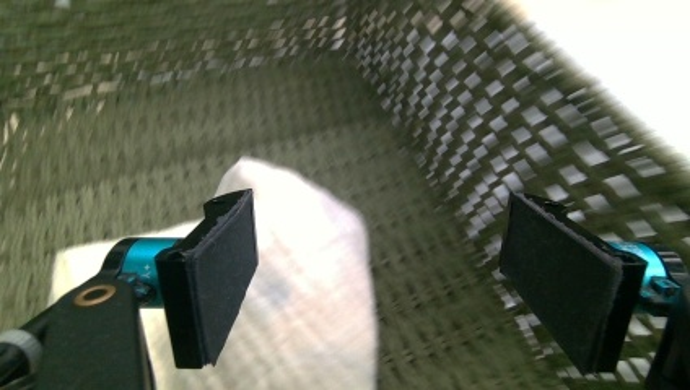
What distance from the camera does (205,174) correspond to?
0.229 metres

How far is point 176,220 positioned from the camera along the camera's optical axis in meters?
0.209

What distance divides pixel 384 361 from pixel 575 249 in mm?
128

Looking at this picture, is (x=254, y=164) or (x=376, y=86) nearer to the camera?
(x=254, y=164)

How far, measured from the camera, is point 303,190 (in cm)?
22.5

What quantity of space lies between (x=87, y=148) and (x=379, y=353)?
22.5cm

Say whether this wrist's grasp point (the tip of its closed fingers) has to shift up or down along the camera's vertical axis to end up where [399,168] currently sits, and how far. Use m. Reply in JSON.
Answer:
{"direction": "up", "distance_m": 0.026}

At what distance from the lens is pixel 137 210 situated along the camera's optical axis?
21.1 cm

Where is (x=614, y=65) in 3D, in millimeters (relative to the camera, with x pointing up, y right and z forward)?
(129, 268, 349)

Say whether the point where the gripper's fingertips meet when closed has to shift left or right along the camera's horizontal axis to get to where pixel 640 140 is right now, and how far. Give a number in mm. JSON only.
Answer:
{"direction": "right", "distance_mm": 92}

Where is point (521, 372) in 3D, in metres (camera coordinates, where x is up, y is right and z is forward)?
(-0.091, 0.090, 0.178)

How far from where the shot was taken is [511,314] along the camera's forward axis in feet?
0.628

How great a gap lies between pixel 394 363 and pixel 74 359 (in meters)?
0.155

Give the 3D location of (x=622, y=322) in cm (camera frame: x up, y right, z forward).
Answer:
(-2.4, 5.3, 6.6)

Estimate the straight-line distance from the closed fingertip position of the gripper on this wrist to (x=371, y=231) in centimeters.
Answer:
10.4

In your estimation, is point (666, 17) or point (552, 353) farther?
point (666, 17)

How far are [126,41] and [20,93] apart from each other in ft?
0.255

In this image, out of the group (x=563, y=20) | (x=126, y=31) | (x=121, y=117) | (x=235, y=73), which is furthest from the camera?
(x=563, y=20)

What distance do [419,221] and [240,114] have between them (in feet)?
0.489

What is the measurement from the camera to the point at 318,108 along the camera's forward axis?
266 millimetres

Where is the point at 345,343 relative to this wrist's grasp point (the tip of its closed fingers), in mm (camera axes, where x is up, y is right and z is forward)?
(-68, -9, 65)

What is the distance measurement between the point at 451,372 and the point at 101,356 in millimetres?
168

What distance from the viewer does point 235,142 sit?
24.4cm

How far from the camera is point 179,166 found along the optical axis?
9.08 inches

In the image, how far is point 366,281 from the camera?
0.197 m

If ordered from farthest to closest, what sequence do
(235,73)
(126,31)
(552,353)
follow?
(235,73), (126,31), (552,353)
